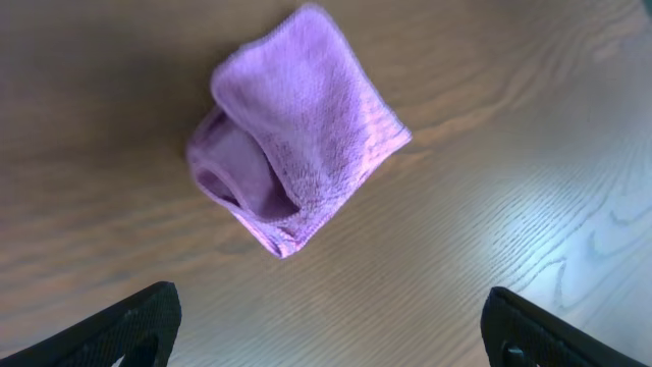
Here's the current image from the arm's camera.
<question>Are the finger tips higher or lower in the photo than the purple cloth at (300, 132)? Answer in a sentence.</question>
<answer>The finger tips are lower in the photo.</answer>
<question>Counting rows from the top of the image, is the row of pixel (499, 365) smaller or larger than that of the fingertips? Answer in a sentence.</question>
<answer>The row number is larger for pixel (499, 365).</answer>
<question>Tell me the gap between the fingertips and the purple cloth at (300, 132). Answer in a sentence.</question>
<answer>The distance from the fingertips to the purple cloth is 133 mm.</answer>
